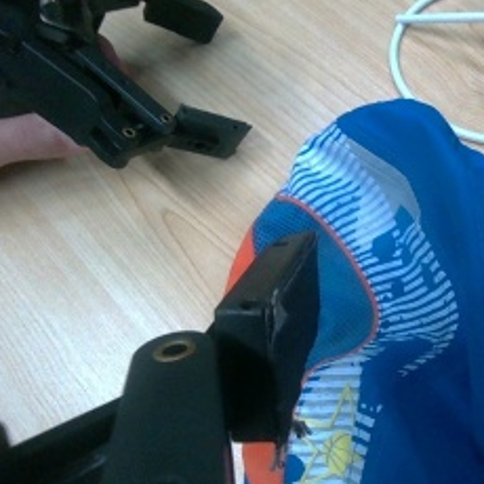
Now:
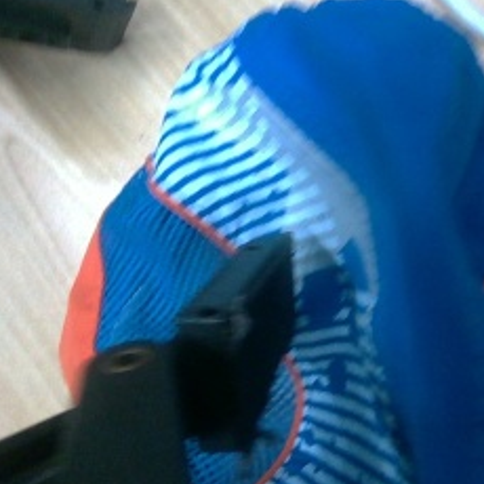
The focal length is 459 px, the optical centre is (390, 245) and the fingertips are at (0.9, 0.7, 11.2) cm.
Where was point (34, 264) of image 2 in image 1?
[182, 282]
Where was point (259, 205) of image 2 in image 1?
[346, 204]
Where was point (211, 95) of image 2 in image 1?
[319, 153]
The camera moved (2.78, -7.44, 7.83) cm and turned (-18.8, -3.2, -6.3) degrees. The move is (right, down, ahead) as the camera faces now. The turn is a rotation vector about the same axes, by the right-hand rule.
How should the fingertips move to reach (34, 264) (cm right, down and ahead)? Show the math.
In image 1: (182, 282)
Lens distortion: small
Corrected for the turn = (182, 282) rotated by (18.8, 3.2, 6.3) degrees = (211, 108)
Parallax in x = 211 - 34 = 177 px
Pixels from centre = 211 - 390 = -179 px
Depth = (focal length * move right - pixels from centre * move ahead) / parallax = (459 * 2.78 - (-179) * 7.83) / 177 = (1276.02 - (-1401.57)) / 177 = 2677.59 / 177 = 15.1 cm
Right of the camera = (x - centre x) * depth / focal length = (34 - 390) * 15.1 / 459 = -11.7 cm
Down from the camera = (y - centre y) * depth / focal length = (264 - 245) * 15.1 / 459 = 0.6 cm
Offset = (right, down, depth) - fingertips = (-11.7, 0.6, 15.1) - (0.9, 0.7, 11.2) = (-12.6, -0.1, 3.9) cm
Between the fingers? no
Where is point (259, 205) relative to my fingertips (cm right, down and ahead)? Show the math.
In image 1: (346, 204)
Lens distortion: small
Corrected for the turn = (346, 204) rotated by (18.8, 3.2, 6.3) degrees = (383, 39)
Parallax in y = 39 - 205 = -166 px
Pixels from centre = 39 - 245 = -206 px
Depth = (focal length * move down - pixels from centre * move ahead) / parallax = (459 * (-7.44) - (-206) * 7.83) / (-166) = (-3414.96 - (-1612.98)) / (-166) = -1801.98 / (-166) = 10.9 cm
Right of the camera = (x - centre x) * depth / focal length = (259 - 390) * 10.9 / 459 = -3.1 cm
Down from the camera = (y - centre y) * depth / focal length = (205 - 245) * 10.9 / 459 = -0.9 cm
Offset = (right, down, depth) - fingertips = (-3.1, -0.9, 10.9) - (0.9, 0.7, 11.2) = (-4.0, -1.6, -0.3) cm
Between the fingers? maybe
